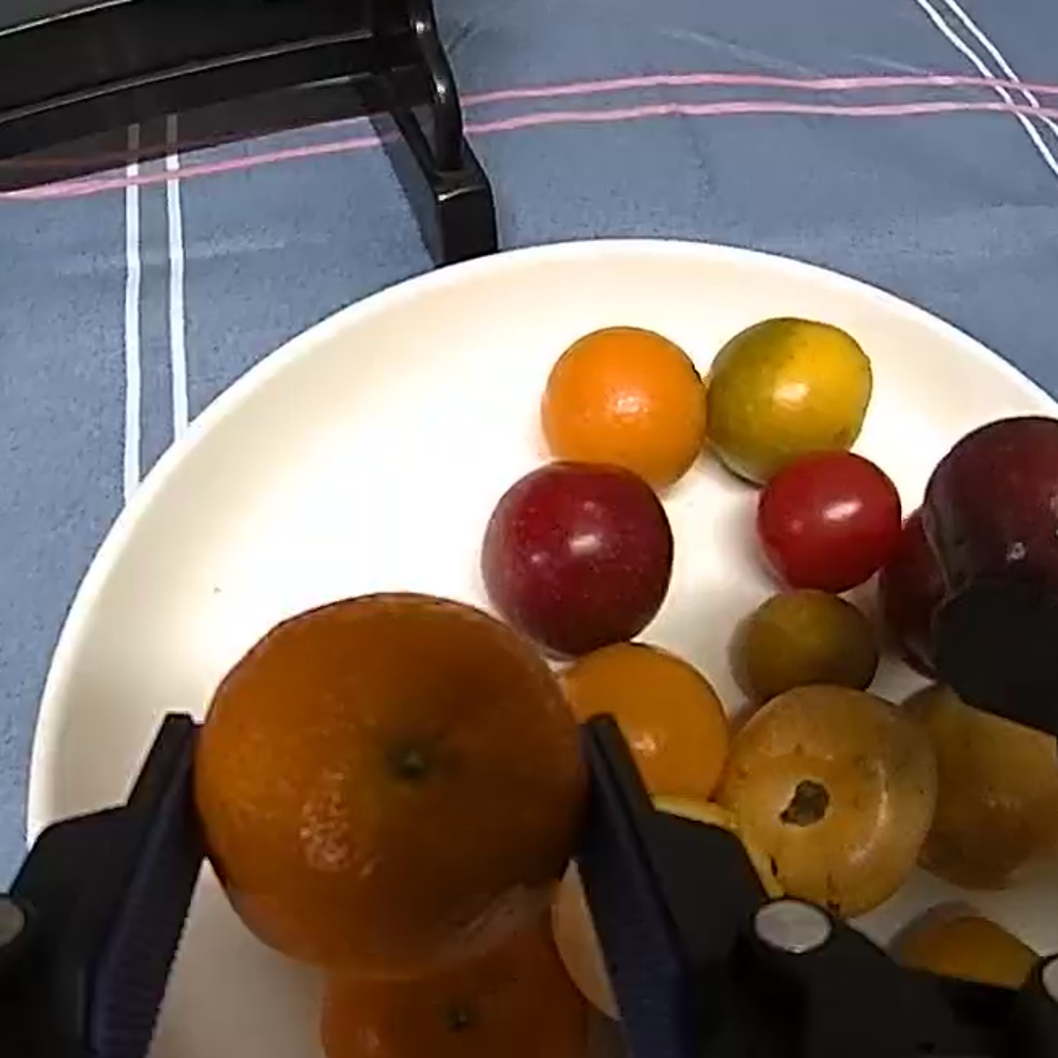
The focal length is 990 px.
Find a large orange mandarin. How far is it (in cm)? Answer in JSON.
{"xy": [388, 758], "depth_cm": 9.6}
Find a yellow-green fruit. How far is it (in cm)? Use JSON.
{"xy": [792, 380], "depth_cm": 20.3}
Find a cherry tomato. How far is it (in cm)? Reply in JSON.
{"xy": [829, 517], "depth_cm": 18.9}
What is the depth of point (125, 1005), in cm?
7.7
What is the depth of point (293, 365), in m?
0.22
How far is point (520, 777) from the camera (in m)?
0.10
